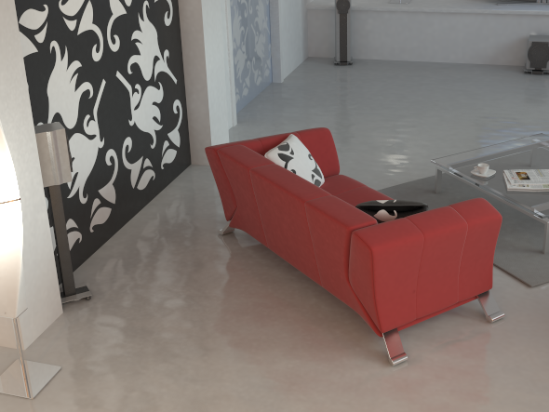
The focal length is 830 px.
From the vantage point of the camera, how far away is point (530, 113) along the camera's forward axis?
794 cm

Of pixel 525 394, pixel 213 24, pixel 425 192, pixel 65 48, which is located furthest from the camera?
pixel 213 24

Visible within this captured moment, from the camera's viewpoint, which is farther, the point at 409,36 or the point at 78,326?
the point at 409,36

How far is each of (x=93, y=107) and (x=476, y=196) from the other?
114 inches

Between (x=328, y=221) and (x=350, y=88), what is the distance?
4809mm

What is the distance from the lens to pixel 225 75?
7.64 m

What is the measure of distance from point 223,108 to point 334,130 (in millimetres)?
1173

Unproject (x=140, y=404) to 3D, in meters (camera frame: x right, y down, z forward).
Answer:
(-0.67, 0.98, 4.14)

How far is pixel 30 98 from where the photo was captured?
474 centimetres

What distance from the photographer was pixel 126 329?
476cm

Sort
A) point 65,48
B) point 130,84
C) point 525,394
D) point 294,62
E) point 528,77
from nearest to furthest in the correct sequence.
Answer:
point 525,394
point 65,48
point 130,84
point 528,77
point 294,62

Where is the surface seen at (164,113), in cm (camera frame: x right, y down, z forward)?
(-87, -73, 646)

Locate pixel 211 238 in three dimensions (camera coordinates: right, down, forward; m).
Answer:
(-0.44, 0.23, 5.78)

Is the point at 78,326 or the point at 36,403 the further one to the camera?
the point at 78,326

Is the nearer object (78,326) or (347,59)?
(78,326)

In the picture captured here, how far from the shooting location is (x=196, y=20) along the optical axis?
21.4ft

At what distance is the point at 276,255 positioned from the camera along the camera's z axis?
551 cm

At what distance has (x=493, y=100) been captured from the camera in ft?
27.4

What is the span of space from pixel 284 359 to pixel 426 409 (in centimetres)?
81

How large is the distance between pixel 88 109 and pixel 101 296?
123cm

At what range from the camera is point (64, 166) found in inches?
185

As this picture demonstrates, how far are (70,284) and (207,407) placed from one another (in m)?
1.40

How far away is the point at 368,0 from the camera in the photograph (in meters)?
10.1
